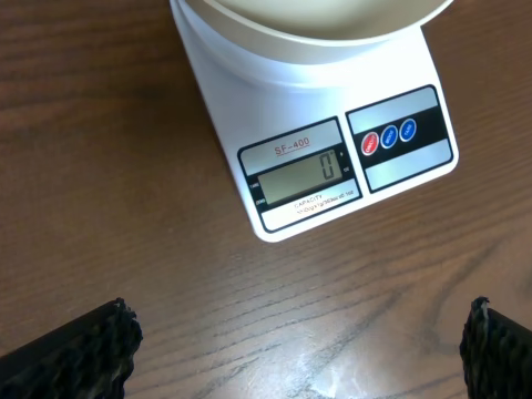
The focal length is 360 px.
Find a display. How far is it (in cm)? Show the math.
Pixel: (302, 176)
Opposite edges: (263, 190), (337, 163)
Apparent span = √((337 − 263)² + (190 − 163)²) = 79 px
Actual span ≈ 5.0 cm
Depth = focal length × actual span / apparent span = 360 × 5.0 / 79 = 22.8 cm
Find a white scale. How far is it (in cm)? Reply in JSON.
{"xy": [336, 129], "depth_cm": 22.8}
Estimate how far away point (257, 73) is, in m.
0.209
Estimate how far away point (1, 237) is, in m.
0.207
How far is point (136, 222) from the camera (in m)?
0.222
